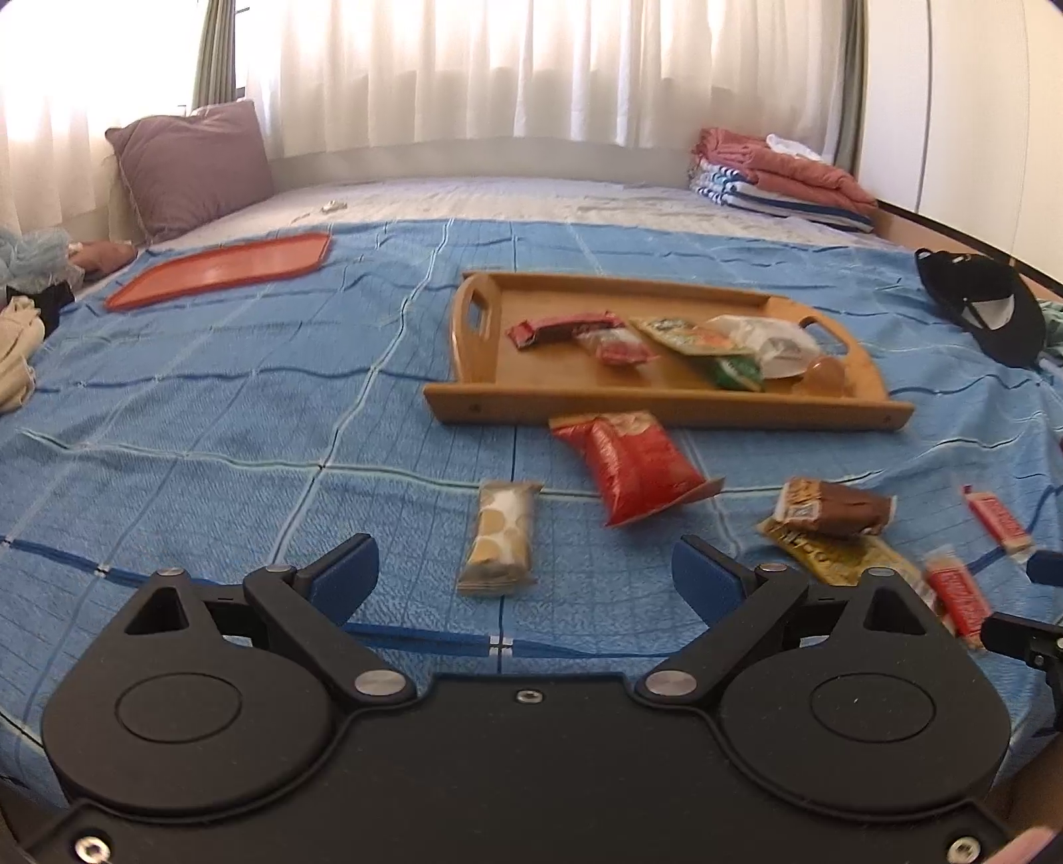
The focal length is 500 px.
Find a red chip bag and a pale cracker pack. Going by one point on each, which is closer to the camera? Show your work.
Red chip bag: pixel (632, 466), depth ≈ 23.7 cm
Pale cracker pack: pixel (500, 537), depth ≈ 21.0 cm
Comparison: 21.0 < 23.7
Closer to the camera: pale cracker pack
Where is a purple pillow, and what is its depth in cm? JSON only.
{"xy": [190, 167], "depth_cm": 101.5}
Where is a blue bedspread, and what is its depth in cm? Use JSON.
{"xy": [200, 413], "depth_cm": 30.8}
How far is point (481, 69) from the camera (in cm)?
135.1
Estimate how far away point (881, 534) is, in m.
0.226
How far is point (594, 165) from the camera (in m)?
1.563
